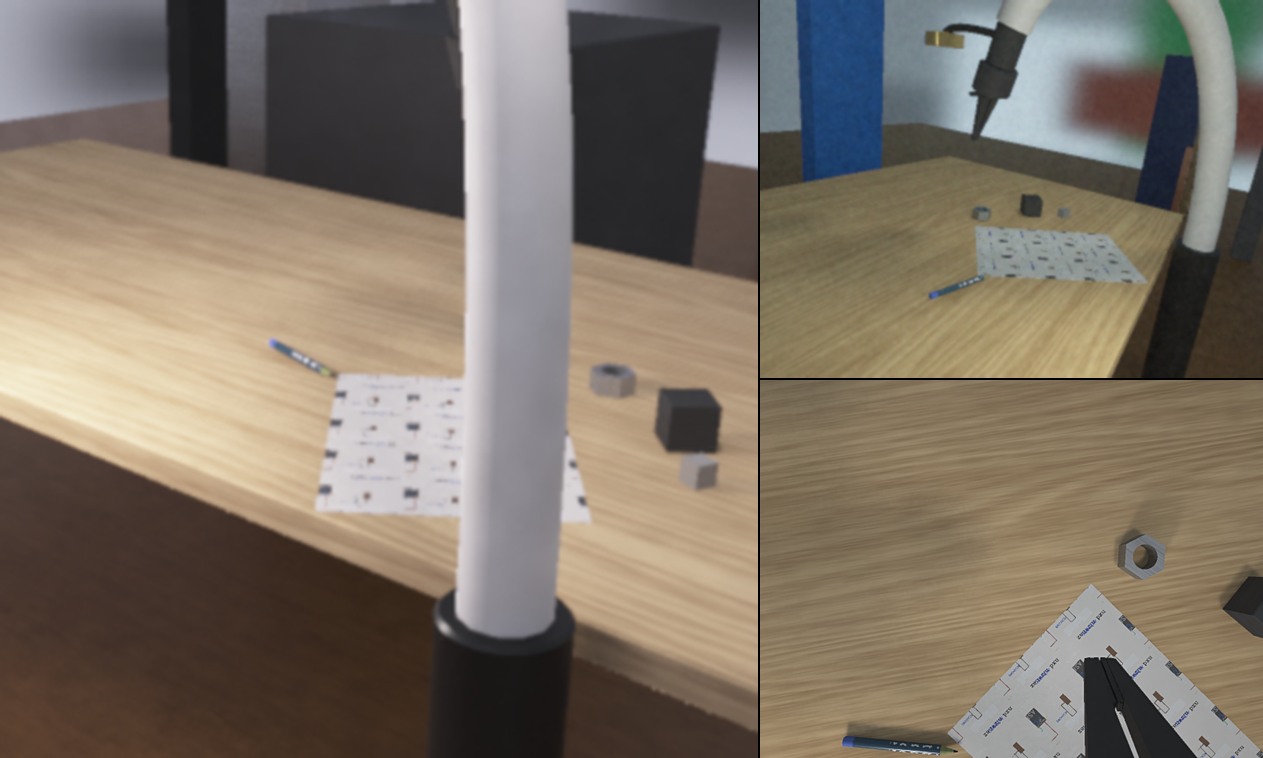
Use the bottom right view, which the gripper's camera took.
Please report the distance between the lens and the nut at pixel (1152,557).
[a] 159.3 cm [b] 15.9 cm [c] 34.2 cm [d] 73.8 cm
c

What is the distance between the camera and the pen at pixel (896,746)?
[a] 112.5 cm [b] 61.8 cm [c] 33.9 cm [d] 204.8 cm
c

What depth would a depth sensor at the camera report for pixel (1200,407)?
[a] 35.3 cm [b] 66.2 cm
a

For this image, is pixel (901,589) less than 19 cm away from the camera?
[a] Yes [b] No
b

